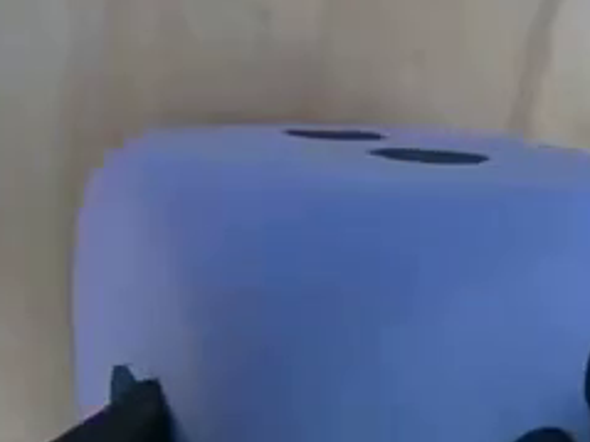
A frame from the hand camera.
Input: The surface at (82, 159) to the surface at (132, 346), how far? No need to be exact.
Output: 2 inches.
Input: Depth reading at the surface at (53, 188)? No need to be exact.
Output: 6 inches.
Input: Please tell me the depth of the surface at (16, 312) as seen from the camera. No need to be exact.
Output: 6 inches.
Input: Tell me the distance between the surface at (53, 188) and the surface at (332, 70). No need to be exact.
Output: 2 inches.
